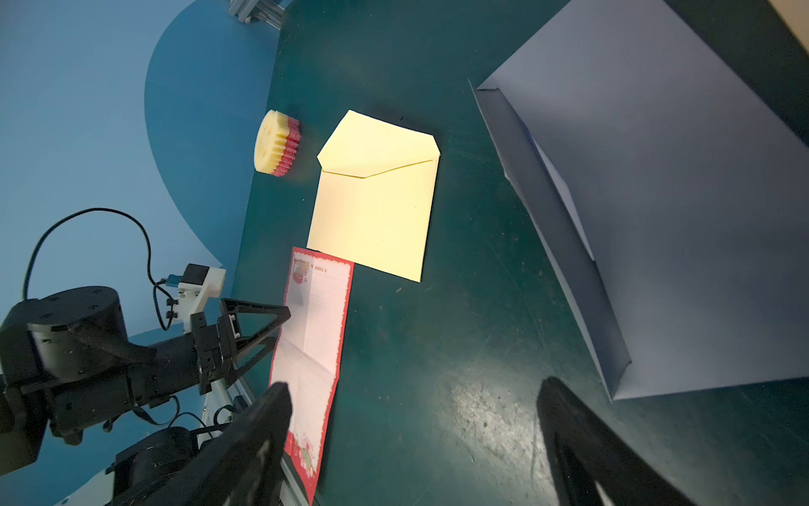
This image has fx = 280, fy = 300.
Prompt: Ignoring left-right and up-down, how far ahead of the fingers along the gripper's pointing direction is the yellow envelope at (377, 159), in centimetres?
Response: 25.3 cm

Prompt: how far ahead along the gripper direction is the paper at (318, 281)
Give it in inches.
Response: 9.8 in

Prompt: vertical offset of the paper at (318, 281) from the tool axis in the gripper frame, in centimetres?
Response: down: 12.7 cm

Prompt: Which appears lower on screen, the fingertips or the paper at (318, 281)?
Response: the fingertips

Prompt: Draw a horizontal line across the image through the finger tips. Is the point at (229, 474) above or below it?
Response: below

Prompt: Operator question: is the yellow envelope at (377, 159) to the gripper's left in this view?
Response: yes

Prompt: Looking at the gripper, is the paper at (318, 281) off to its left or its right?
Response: left

